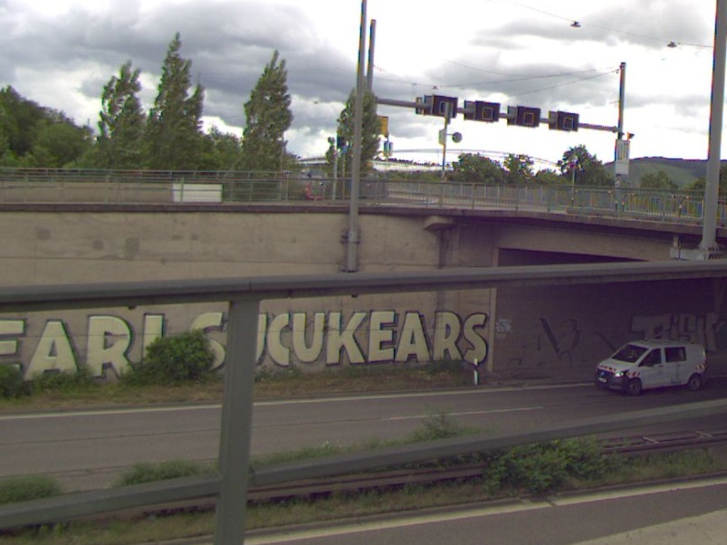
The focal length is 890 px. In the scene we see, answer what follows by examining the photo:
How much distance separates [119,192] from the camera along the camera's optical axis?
39.2 m

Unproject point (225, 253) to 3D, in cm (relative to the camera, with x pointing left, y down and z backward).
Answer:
(496, -70, -3437)

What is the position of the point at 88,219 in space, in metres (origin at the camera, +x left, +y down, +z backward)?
(9.29, -1.84, -32.57)

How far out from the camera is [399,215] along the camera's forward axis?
120 ft

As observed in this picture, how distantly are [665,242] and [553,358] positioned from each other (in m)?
14.1

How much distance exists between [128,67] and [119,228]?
13411 mm

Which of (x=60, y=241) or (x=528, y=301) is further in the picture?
(x=528, y=301)

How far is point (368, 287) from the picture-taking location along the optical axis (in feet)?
120

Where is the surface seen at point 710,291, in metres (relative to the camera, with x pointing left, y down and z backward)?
(-17.49, 1.01, -43.25)

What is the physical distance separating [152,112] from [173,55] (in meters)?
3.21

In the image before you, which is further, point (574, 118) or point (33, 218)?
point (574, 118)

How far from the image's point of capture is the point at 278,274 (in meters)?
35.1

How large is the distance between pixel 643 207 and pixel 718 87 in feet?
24.7

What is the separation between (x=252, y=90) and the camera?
45.4 metres

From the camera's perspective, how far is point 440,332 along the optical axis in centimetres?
3782

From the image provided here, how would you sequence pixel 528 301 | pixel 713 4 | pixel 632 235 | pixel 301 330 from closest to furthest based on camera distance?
pixel 713 4 < pixel 632 235 < pixel 301 330 < pixel 528 301

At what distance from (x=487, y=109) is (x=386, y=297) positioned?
937 inches

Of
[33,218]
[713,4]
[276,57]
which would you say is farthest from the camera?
[276,57]

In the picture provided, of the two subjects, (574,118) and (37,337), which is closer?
(37,337)

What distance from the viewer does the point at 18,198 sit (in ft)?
104

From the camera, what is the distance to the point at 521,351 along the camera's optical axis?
39.0m

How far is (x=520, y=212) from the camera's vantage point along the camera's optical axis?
34.7 metres

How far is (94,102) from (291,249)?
1441 cm
